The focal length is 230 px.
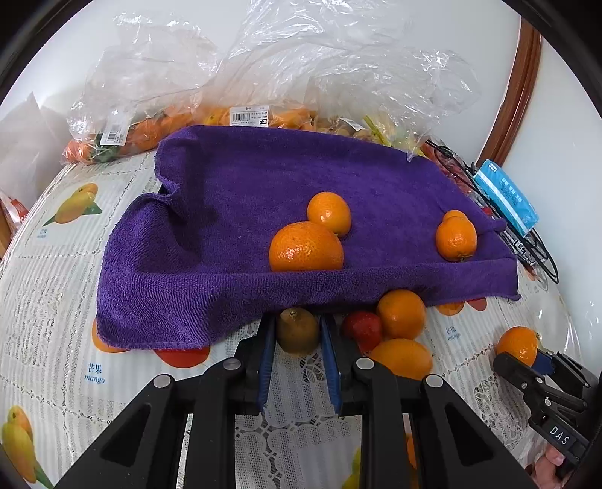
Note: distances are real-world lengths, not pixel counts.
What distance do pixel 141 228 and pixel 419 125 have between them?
30.4cm

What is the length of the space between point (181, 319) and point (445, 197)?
12.50 inches

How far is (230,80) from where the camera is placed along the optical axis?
0.195 metres

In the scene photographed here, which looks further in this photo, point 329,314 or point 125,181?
point 125,181

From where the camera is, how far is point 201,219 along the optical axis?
158 mm

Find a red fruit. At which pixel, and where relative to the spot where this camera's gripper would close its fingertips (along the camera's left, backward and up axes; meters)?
(363, 329), offset (-0.035, 0.018, -0.001)

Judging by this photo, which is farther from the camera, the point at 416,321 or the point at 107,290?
the point at 416,321

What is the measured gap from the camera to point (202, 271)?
0.132m

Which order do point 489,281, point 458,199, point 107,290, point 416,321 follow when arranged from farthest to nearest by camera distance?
1. point 458,199
2. point 489,281
3. point 416,321
4. point 107,290

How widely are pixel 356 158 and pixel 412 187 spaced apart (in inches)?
3.39

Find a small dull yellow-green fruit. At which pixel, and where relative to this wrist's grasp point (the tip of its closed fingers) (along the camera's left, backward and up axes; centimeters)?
[297, 329], offset (0.0, 2.5, 0.3)

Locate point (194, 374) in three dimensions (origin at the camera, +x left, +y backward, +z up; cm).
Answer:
(5.3, -10.1, -5.8)

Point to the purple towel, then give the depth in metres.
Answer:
(233,226), 0.162 metres

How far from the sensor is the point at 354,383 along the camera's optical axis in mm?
69

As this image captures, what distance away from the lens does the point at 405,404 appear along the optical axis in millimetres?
61

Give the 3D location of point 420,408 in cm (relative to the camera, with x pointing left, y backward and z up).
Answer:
(-4.0, -5.6, -4.8)

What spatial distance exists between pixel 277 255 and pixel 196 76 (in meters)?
0.197

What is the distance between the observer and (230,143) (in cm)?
22.2

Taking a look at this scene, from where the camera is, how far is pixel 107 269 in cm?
9.2

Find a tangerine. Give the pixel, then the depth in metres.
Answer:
[306,248], 0.115 metres

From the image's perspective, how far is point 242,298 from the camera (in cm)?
9.9
